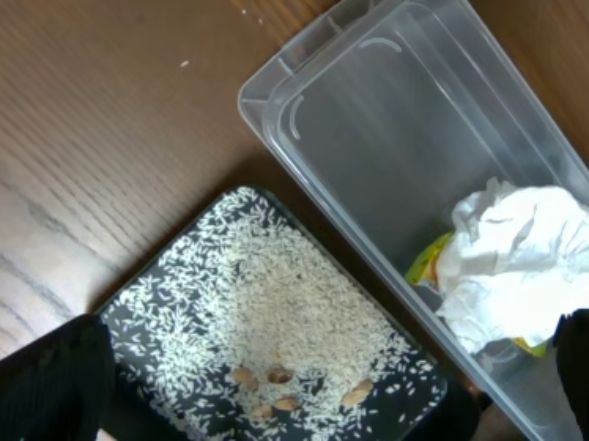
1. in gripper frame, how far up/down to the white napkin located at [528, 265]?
down: 147 mm
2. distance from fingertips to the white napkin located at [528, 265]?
roughly 291 mm
